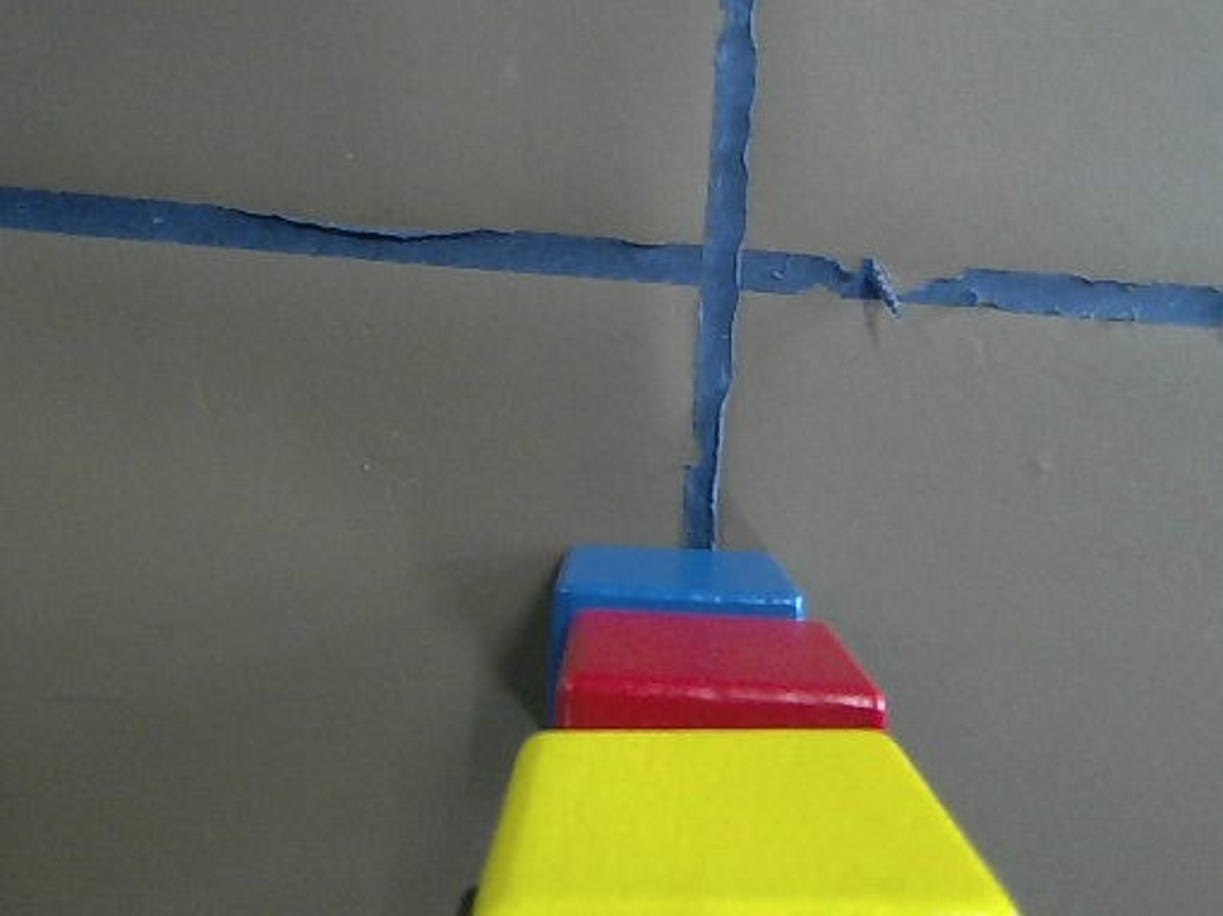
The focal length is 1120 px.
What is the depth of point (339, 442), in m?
0.265
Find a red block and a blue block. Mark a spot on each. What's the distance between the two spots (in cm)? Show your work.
Red block: pixel (641, 670), depth ≈ 17.6 cm
Blue block: pixel (725, 581), depth ≈ 23.1 cm
Gap in the image plane ≈ 1.8 cm
Depth gap = 23.1 − 17.6 = 5.5 cm
Total distance = √(gap in the image plane² + depth gap²) = √(1.8² + 5.5²) = 5.8 cm
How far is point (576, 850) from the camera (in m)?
0.125
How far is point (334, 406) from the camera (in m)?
0.265
